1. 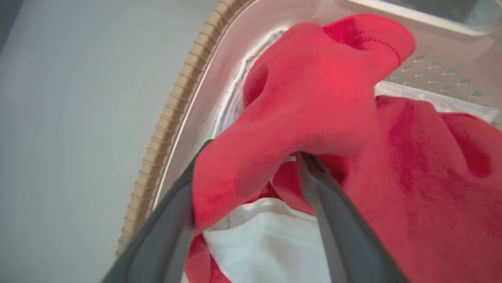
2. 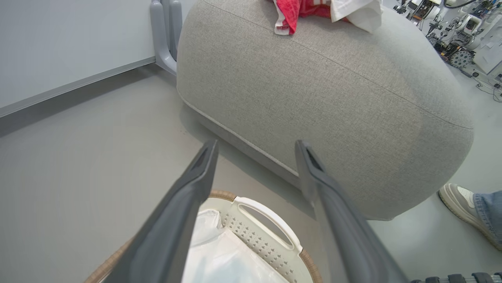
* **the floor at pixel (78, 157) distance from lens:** 42 centimeters
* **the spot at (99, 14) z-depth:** 43 centimeters
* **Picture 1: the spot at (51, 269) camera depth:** 27 centimeters
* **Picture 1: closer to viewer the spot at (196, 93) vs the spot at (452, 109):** the spot at (196, 93)
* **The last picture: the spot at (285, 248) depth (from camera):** 27 centimeters
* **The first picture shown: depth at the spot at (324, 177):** 8 centimeters
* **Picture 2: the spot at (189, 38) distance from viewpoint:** 37 centimeters
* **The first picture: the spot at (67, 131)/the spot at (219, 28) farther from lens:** the spot at (67, 131)
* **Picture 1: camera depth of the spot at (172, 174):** 13 centimeters
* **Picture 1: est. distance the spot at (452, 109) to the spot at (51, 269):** 54 centimeters
